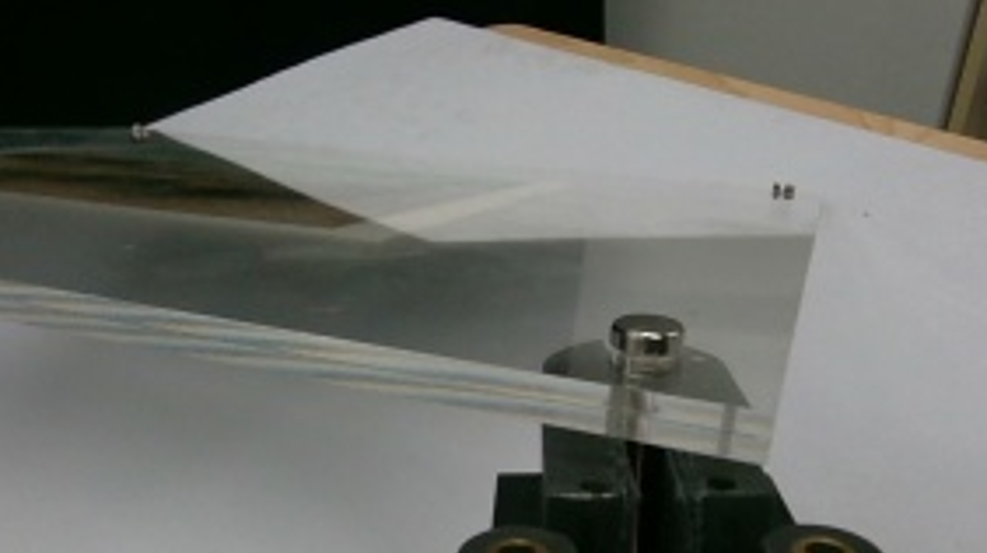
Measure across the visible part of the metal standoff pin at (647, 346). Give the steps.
Actual size ≈ 1.0 cm
Edges: (610, 346), (680, 346)
Size in the image = 680 - 610 = 70 px
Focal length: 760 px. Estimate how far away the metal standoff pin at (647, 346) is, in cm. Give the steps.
Depth = focal length · actual size / size in the image = 760 · 1.0 / 70 = 10.9 cm
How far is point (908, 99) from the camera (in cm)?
119.2
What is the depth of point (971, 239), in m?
0.260
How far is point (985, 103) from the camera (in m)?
1.201
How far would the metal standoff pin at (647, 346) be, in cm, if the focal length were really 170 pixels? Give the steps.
Depth = focal length · actual size / size in the image = 170 · 1.0 / 70 = 2.4 cm
